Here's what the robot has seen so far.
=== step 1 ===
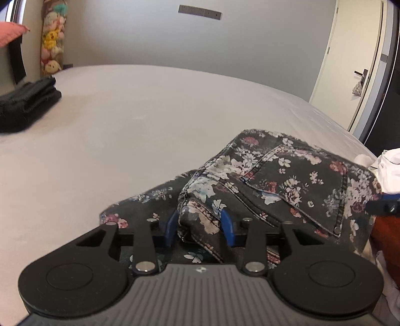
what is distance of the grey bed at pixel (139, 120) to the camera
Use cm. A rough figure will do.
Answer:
37 centimetres.
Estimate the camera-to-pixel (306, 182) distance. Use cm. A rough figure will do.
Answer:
19 centimetres.
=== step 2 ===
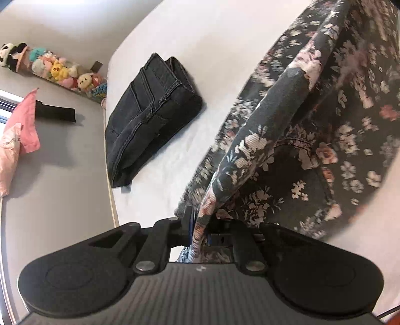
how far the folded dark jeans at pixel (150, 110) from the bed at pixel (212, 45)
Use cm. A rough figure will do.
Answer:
22 centimetres.
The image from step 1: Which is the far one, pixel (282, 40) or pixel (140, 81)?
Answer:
Pixel (282, 40).
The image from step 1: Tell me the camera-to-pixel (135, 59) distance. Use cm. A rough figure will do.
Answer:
157 centimetres.
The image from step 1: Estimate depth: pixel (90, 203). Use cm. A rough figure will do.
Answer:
19 centimetres.
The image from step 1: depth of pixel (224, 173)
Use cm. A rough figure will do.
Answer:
21 centimetres.
